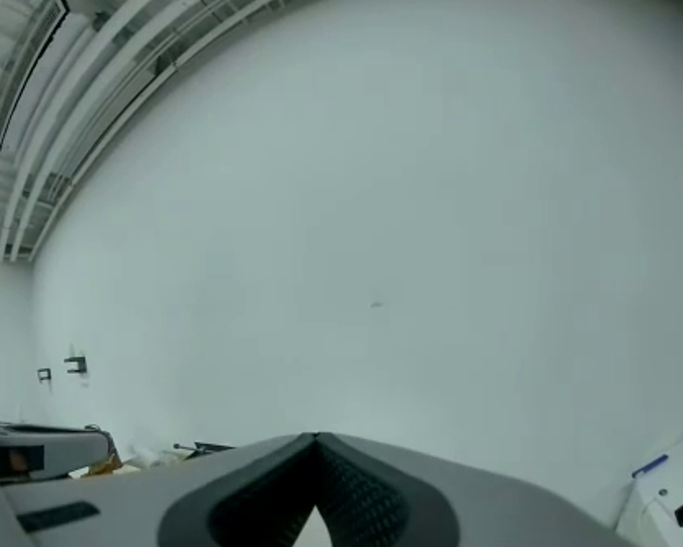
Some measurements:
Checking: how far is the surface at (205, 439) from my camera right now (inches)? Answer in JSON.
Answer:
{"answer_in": 24.7}
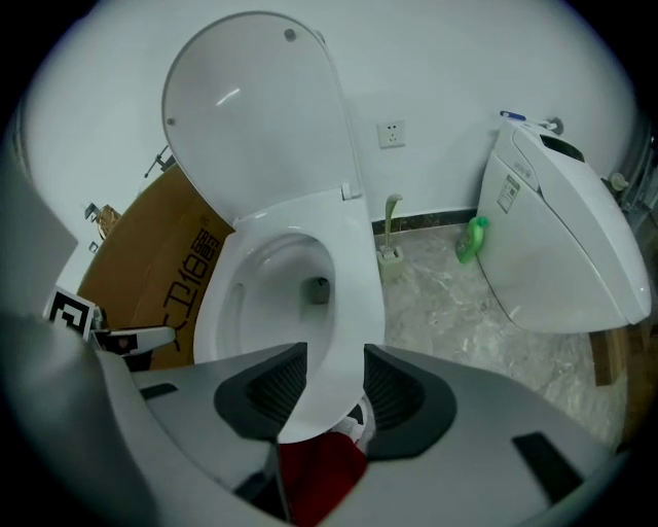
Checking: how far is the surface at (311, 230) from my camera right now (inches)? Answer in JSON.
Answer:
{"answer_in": 11.0}
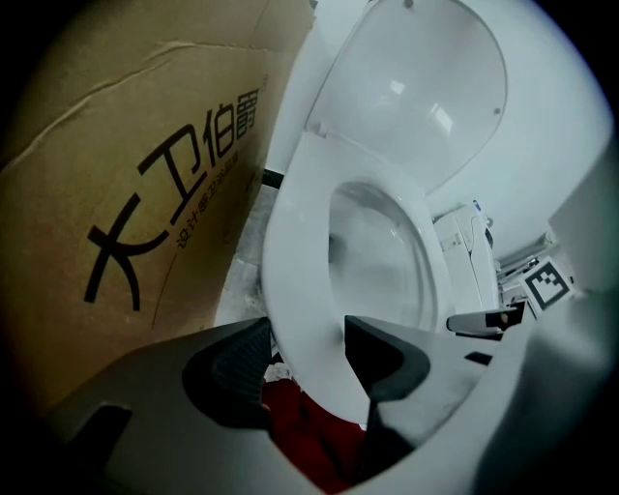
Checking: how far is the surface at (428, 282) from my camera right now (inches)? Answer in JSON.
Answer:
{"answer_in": 9.5}
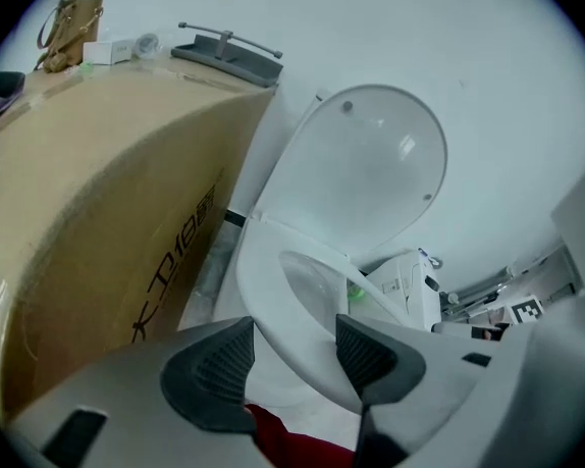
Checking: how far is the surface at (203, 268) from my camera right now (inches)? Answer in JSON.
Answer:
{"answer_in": 24.3}
